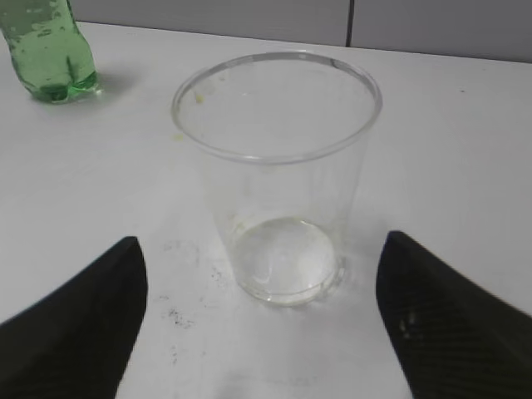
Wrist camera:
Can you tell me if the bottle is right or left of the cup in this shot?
Left.

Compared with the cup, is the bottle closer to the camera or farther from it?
Farther.

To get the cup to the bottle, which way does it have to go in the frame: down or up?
Up.

